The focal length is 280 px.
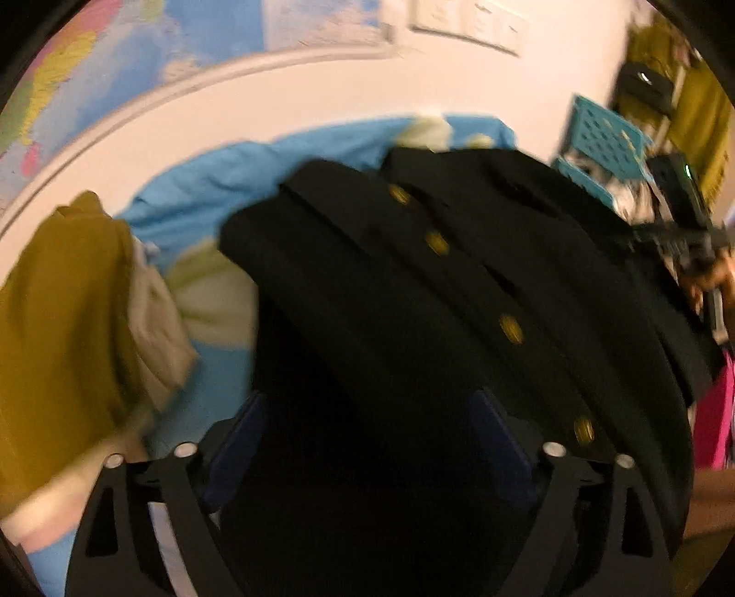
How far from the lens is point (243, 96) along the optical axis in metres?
0.195

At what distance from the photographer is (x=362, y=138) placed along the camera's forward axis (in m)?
0.292

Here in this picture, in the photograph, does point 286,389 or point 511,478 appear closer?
point 511,478

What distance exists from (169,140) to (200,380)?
0.235 metres

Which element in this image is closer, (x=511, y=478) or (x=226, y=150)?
(x=511, y=478)

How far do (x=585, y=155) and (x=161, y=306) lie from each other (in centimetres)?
92.5

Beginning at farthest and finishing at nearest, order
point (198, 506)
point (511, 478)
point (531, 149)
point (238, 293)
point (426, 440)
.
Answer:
point (531, 149), point (238, 293), point (426, 440), point (511, 478), point (198, 506)

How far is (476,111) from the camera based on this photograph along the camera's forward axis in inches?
13.08

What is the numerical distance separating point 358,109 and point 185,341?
30.4 cm

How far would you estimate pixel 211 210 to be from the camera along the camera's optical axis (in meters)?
0.259

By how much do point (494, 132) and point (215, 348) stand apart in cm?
50.5

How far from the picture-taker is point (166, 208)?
0.227m

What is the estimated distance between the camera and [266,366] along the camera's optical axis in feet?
0.510

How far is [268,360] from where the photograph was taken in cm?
15.7

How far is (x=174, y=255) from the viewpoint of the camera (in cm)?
23.8

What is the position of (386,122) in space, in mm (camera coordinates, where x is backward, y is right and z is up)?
(-296, 25, 248)

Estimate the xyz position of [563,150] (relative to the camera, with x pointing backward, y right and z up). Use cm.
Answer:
(-50.6, 51.3, 43.8)

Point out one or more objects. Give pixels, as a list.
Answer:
- mustard garment (60, 299)
